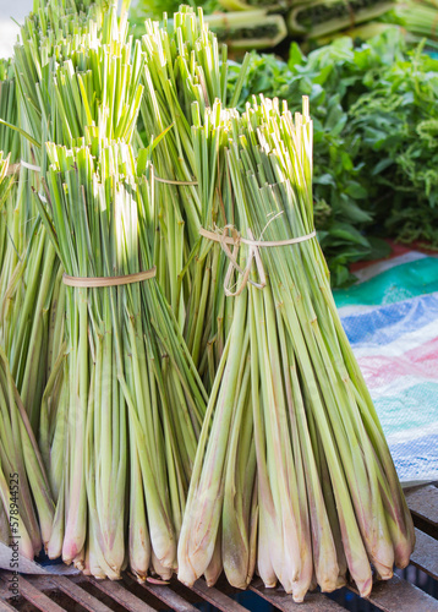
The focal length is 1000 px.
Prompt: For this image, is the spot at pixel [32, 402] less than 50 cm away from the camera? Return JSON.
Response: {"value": false}

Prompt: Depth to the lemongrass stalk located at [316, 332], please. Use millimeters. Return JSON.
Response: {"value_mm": 771}

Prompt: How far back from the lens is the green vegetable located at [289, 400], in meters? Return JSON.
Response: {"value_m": 0.767}

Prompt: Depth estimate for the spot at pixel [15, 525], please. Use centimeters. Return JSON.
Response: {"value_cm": 80.7}

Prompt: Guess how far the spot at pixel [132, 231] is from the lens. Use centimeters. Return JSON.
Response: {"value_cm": 80.5}

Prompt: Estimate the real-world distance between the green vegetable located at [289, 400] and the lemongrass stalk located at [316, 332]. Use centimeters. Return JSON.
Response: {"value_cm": 5.6}

